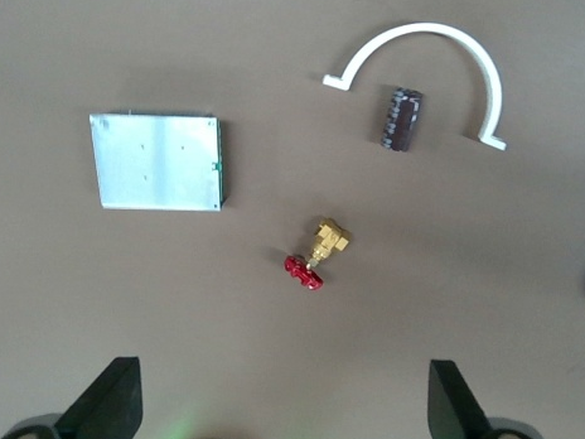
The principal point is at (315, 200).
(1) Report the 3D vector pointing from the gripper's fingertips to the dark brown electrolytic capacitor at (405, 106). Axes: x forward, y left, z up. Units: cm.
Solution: (32.7, -10.1, 15.7)
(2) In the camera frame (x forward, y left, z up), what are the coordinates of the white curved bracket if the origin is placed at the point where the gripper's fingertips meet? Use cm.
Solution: (30.8, -17.1, 20.3)
